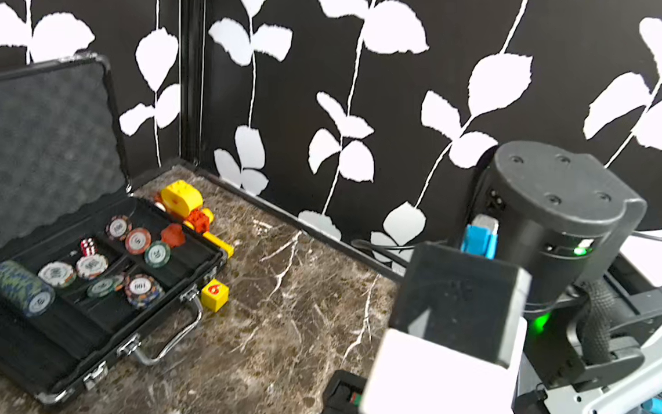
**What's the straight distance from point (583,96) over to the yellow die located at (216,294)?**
Approximately 60.0 cm

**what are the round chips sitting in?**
An open black case

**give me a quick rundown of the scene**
A brown marbled surface with pale veins sits against black walls patterned with white leaves. On the left is an open black case holding poker chips and a red die, with some yellow and red toy pieces and a yellow die beside it. On the right is dark grey and white robot hardware with green lights.

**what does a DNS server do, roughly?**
Translates domain names into IP addresses

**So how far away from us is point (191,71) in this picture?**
Approximately 79.8 cm

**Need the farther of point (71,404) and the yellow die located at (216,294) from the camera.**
The yellow die located at (216,294)

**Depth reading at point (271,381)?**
Approximately 52.6 cm

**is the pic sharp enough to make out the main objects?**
Yes, it's bright and the main objects are clear, though fine detail is a bit soft.

